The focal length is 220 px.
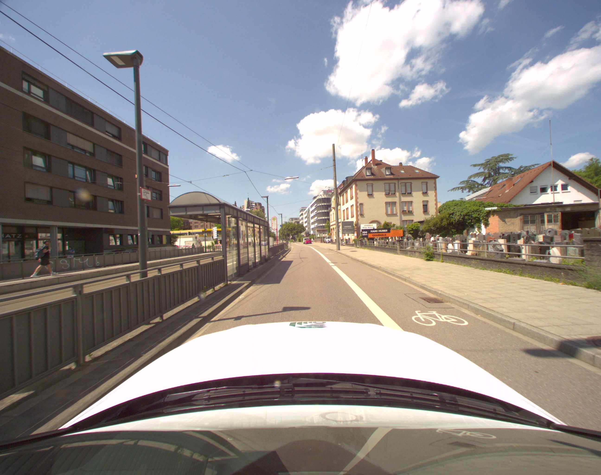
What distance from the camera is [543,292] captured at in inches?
199

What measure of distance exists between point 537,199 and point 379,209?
23960 mm

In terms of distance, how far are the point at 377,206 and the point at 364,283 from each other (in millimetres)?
34545

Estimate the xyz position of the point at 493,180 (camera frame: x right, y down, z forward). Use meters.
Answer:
(59.41, -17.22, 70.97)

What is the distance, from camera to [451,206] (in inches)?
1013

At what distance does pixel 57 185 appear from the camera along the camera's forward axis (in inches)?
835

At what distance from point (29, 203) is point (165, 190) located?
1883 centimetres

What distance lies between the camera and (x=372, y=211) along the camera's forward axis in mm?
39474

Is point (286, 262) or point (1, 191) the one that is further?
point (1, 191)

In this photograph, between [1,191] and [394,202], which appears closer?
[1,191]

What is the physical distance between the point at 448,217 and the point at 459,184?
65.9 meters

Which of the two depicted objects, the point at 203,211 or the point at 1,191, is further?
the point at 1,191

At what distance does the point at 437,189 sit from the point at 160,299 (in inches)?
1797

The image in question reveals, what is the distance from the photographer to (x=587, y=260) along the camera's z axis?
16.7 feet

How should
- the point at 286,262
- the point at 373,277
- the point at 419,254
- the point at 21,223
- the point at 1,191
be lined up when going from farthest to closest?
1. the point at 21,223
2. the point at 1,191
3. the point at 286,262
4. the point at 419,254
5. the point at 373,277

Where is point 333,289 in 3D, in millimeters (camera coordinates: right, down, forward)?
(841, 1562, 6672)

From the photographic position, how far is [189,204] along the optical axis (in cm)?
727

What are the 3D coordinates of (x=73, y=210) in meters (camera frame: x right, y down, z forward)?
(-23.18, -2.50, 22.50)

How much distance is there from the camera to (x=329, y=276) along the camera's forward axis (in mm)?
8965

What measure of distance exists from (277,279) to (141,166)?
18.8ft

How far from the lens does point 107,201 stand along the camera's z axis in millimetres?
26419

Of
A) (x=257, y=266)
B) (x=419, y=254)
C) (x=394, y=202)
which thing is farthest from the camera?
(x=394, y=202)

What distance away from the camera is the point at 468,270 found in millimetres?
8248
